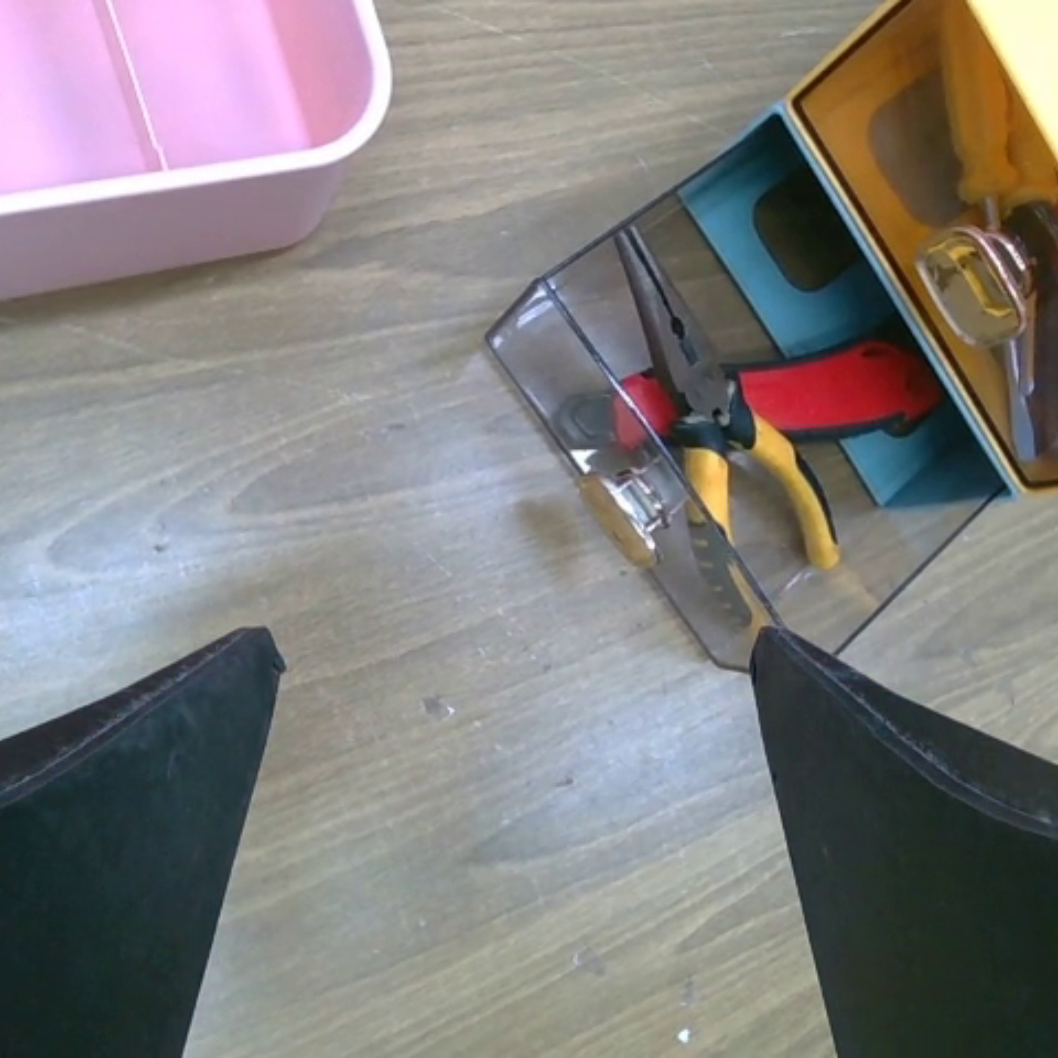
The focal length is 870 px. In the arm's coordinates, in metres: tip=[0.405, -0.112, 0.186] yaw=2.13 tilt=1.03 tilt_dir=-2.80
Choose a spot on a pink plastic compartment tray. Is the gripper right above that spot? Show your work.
Pink plastic compartment tray: at (78, 142)
Spot straight below the gripper: (370, 644)
Offset right in the picture ≈ -0.099 m
Offset up in the picture ≈ 0.164 m
Picture right, in the arm's axes = (cos(yaw), sin(yaw)) = (cos(2.13), sin(2.13)) = (-0.531, 0.848)
Picture up, in the arm's axes = (-sin(yaw), cos(yaw)) = (-0.848, -0.531)
Move = offset right · picture right + offset up · picture up = -0.099 · (-0.531, 0.848) + 0.164 · (-0.848, -0.531) = (-0.087, -0.171) m
Target = tip + move = (0.405, -0.112) + (-0.087, -0.171) = (0.318, -0.283) m
Distance to move = √((-0.087)² + (-0.171)²) = 0.192 m
Lined up (within 0.02 m)? 0.192 ≥ 0.02, so no
